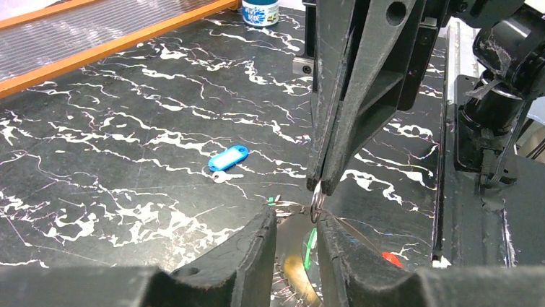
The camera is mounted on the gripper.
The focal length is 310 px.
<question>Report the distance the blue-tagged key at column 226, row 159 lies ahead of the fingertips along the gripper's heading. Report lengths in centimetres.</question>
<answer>Along the gripper's pointing direction, the blue-tagged key at column 226, row 159 lies ahead of the fingertips by 15.5 centimetres.</answer>
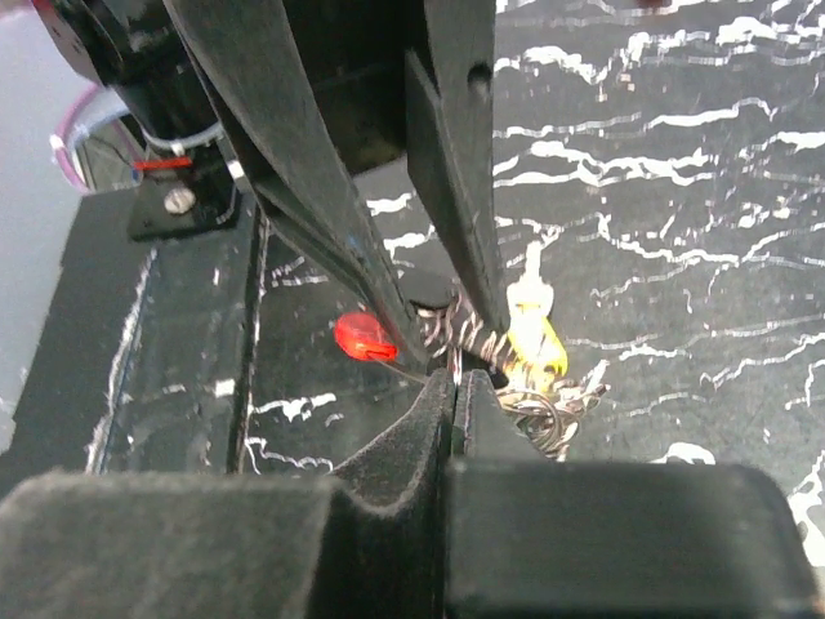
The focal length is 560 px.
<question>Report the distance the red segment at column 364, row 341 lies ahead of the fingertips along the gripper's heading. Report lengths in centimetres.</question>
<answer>Along the gripper's pointing direction, the red segment at column 364, row 341 lies ahead of the fingertips by 2.7 centimetres.</answer>
